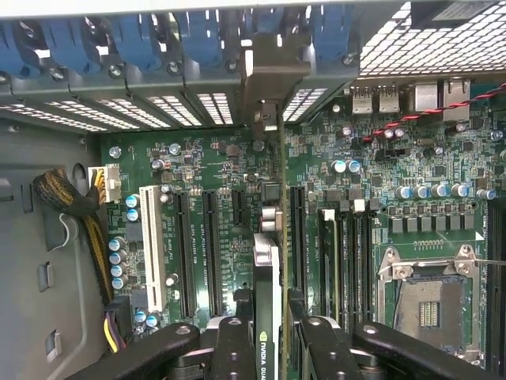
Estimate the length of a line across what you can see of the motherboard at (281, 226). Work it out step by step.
Physical size ≈ 27.3 cm
Edge pixels: (109, 221), (486, 234)
Size in the image = √((486 − 109)² + (234 − 221)²) = 377 px
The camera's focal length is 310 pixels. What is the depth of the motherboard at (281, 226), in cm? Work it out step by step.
Distance from the camera = focal length × physical size / size in the image = 310 × 27.3 / 377 = 22.4 cm
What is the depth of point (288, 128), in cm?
21.9
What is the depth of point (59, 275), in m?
0.18
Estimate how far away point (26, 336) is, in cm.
14.8
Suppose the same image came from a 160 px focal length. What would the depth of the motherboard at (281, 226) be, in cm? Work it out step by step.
Distance from the camera = focal length × physical size / size in the image = 160 × 27.3 / 377 = 11.6 cm
